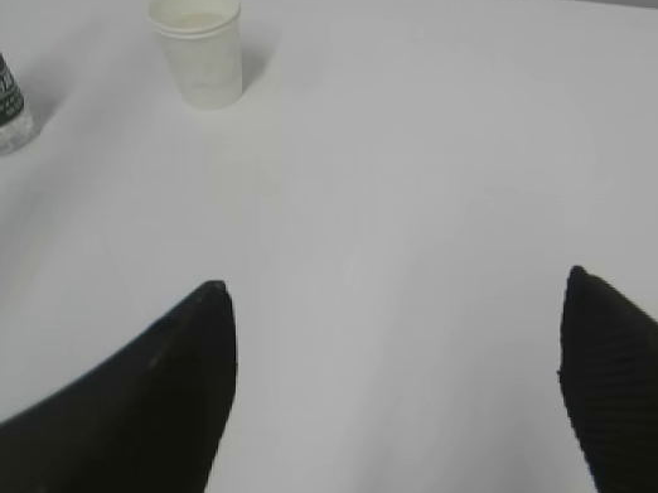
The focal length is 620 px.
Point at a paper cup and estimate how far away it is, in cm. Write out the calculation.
Location: (197, 46)
Opposite edges: (162, 47), (241, 44)
Size in the image = sqrt((241 - 162)^2 + (47 - 44)^2) = 79 px
Physical size ≈ 5.9 cm
Depth = focal length * physical size / size in the image = 620 * 5.9 / 79 = 46.3 cm
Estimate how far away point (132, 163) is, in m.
0.473
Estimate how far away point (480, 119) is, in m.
0.533
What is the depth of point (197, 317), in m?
0.101
